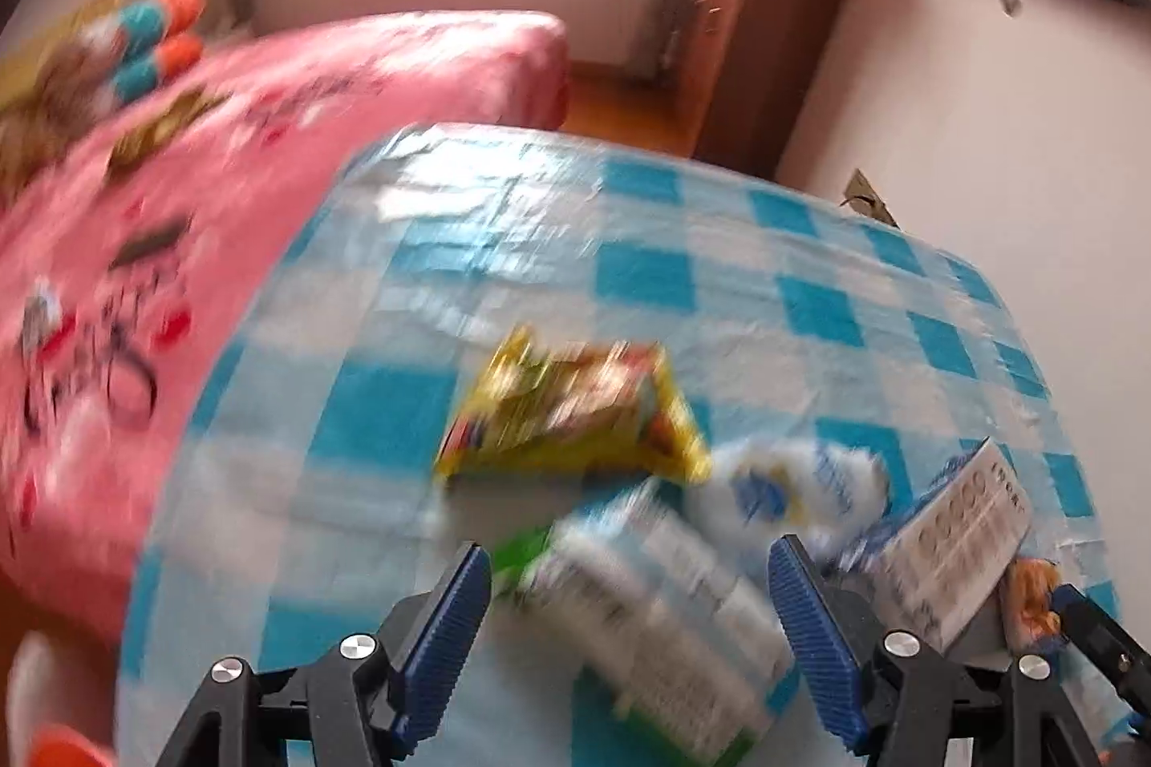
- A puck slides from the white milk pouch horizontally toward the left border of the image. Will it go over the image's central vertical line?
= yes
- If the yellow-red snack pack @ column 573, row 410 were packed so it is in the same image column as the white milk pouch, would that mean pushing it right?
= yes
